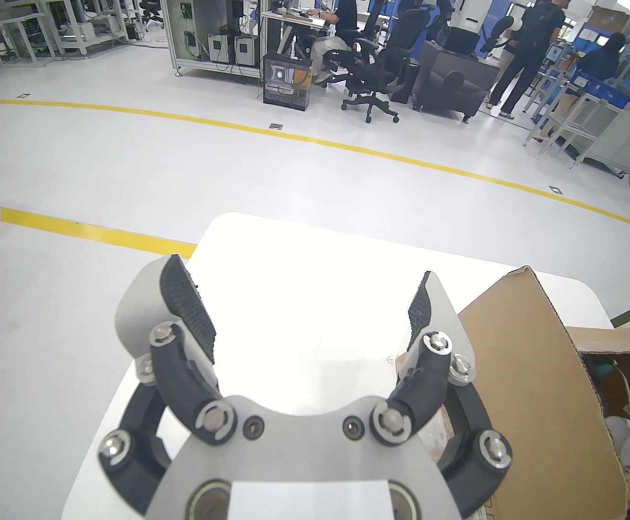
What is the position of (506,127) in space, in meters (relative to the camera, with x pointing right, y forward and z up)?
(2.931, 3.263, 1.996)

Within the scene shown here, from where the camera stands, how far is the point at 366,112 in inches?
106.02

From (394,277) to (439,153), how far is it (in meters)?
2.457

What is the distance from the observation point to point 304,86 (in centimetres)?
241.5

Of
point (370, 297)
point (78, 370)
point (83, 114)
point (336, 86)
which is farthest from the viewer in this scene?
point (336, 86)

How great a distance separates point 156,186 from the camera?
4.920 ft

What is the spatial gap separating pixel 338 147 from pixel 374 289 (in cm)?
197.2

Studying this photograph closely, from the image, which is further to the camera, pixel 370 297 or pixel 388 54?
pixel 388 54

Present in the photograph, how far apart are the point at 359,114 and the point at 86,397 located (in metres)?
3.217

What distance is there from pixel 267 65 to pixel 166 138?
1.338 metres

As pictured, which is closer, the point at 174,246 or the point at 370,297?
the point at 370,297

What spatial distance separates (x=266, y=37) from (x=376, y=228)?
2.424m

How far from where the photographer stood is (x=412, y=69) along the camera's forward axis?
8.080 ft

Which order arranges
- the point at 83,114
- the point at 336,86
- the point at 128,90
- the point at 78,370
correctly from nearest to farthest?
the point at 78,370 → the point at 83,114 → the point at 128,90 → the point at 336,86

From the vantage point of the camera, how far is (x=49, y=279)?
41.07 inches

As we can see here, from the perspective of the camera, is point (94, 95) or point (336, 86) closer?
point (94, 95)

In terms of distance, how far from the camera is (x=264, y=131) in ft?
6.982

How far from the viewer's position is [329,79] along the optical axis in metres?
2.854

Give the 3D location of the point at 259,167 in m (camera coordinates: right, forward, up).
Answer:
(-0.367, 1.771, 0.721)

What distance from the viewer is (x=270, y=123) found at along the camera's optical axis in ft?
7.341

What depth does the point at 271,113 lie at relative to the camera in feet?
7.819

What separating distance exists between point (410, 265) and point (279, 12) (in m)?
3.111

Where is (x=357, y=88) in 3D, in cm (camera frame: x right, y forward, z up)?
(56.4, 259.2, 196.8)
